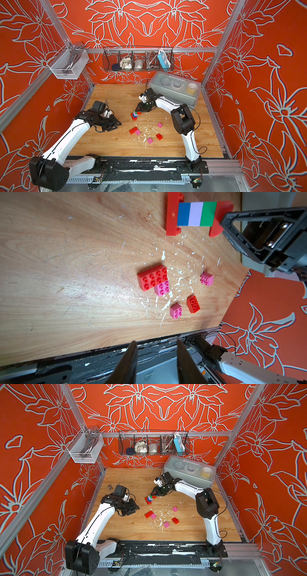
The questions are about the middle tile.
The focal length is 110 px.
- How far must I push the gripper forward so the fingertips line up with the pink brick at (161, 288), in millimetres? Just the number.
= 151
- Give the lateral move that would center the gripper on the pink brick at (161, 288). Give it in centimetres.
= right 1.6
